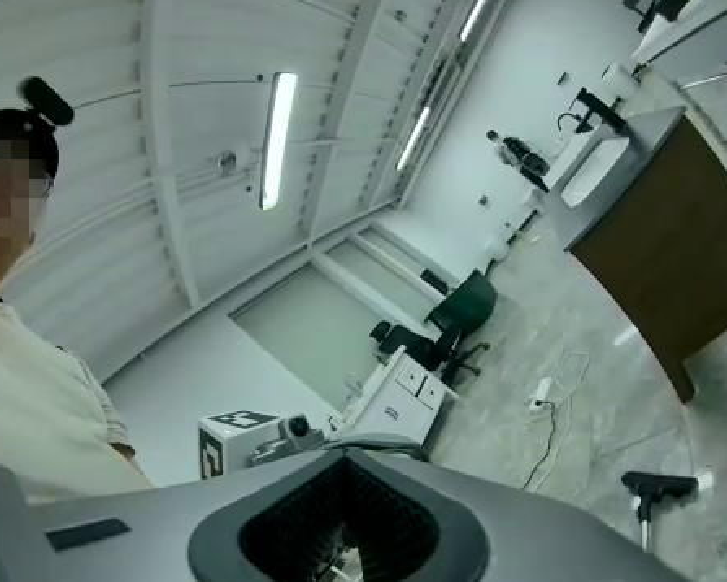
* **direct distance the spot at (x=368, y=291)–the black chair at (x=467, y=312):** 1.39 metres
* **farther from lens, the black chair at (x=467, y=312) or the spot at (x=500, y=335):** The black chair at (x=467, y=312)
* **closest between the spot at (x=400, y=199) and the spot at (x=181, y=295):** The spot at (x=181, y=295)
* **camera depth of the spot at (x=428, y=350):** 2.82 metres
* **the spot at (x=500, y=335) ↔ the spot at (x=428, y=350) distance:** 0.82 metres
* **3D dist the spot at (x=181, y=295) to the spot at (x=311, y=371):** 1.64 metres
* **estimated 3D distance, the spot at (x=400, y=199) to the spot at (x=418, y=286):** 2.34 metres
